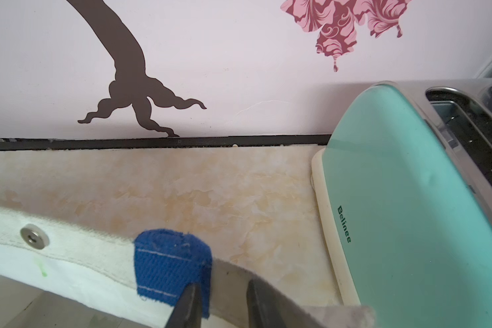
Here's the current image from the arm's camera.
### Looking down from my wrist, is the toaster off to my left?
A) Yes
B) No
B

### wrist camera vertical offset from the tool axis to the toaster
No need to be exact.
Up: 12 millimeters.

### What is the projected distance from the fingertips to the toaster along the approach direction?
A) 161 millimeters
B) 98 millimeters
B

